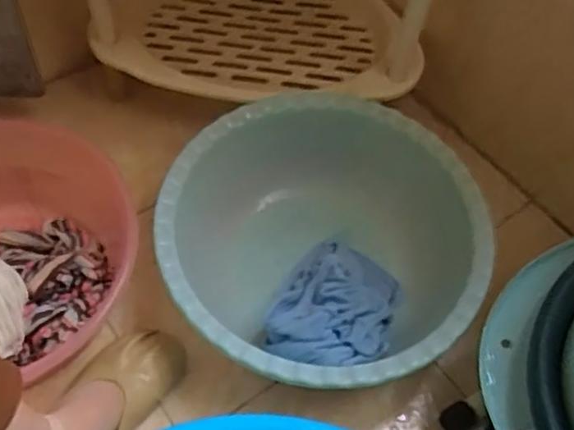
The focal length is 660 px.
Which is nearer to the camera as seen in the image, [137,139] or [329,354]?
[329,354]

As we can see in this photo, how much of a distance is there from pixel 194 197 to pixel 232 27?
11.69 inches

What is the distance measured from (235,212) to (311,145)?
13.7cm

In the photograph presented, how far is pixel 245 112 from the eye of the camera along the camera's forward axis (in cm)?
85.0

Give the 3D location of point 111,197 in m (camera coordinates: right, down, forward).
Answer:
(-0.231, -0.023, 0.852)

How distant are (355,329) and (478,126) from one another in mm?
409

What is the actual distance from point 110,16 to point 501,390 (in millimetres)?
730

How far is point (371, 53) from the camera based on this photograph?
0.969 metres

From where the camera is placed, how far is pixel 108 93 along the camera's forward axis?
97.9 cm

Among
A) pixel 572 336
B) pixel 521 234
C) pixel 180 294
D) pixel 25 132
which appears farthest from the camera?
pixel 521 234

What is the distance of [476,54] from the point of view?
3.029 ft

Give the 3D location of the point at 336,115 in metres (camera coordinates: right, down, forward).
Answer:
(0.063, -0.129, 0.848)

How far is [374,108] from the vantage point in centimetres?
84.8

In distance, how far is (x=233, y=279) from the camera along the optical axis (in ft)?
2.950

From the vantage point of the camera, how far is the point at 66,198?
2.873ft

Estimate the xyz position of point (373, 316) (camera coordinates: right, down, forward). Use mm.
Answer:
(100, 118, 766)

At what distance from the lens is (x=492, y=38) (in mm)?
886

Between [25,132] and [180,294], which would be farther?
[25,132]

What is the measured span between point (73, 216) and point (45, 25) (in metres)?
0.289

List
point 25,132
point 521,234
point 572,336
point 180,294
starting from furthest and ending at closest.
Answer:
point 521,234
point 25,132
point 180,294
point 572,336

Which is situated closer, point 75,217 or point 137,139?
point 75,217

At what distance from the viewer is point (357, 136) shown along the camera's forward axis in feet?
2.780

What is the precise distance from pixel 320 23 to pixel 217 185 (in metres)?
0.325
